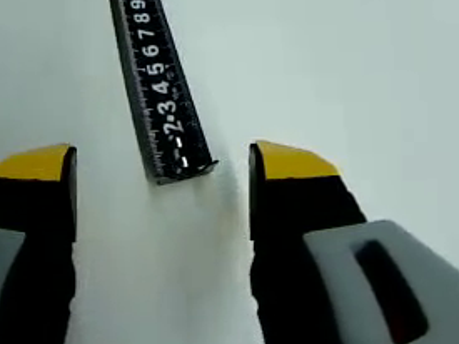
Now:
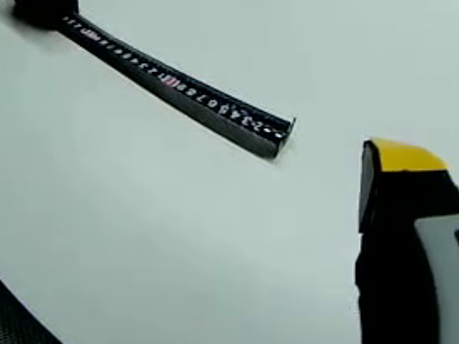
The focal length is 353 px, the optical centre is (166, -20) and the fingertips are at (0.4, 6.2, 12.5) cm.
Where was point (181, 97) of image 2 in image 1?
[123, 16]
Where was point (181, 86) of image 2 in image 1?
[139, 2]
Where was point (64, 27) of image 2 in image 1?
out of view
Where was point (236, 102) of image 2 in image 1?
[177, 72]
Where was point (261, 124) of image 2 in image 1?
[178, 127]
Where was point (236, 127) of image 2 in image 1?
[142, 105]
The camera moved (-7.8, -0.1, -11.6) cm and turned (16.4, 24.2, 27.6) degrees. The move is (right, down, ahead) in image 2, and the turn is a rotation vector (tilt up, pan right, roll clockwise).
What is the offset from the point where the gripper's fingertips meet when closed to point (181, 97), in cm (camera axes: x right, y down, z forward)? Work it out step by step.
Same point in image 1: (123, 16)
Lens distortion: small
Without the rotation = (123, 16) rotated by (-16.4, -24.2, -27.6) degrees = (4, 197)
Disparity in x = 4 − 181 = -177 px
Pixels from centre = 4 − 166 = -162 px
Depth = (focal length × move right − pixels from centre × move ahead) ÷ disparity = (353 × (-7.8) − (-162) × (-11.6)) ÷ (-177) = (-2753.4 − 1879.2) ÷ (-177) = -4632.6 ÷ (-177) = 26.2 cm
Right of the camera ≈ 1.1 cm
Down from the camera ≈ 9.0 cm
From the fingertips = (right, down, depth) − fingertips = (1.1, 9.0, 26.2) − (0.4, 6.2, 12.5) = (0.7, 2.8, 13.7) cm
Between the fingers? no
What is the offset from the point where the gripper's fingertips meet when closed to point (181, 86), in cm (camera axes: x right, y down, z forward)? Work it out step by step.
Same point in image 1: (139, 2)
Lens distortion: small
Without the rotation = (139, 2) rotated by (-16.4, -24.2, -27.6) degrees = (16, 169)
Disparity in x = 16 − 181 = -165 px
Pixels from centre = 16 − 166 = -150 px
Depth = (focal length × move right − pixels from centre × move ahead) ÷ disparity = (353 × (-7.8) − (-150) × (-11.6)) ÷ (-165) = (-2753.4 − 1740) ÷ (-165) = -4493.4 ÷ (-165) = 27.2 cm
Right of the camera ≈ 1.2 cm
Down from the camera ≈ 8.4 cm
From the fingertips = (right, down, depth) − fingertips = (1.2, 8.4, 27.2) − (0.4, 6.2, 12.5) = (0.8, 2.2, 14.7) cm
Between the fingers? no
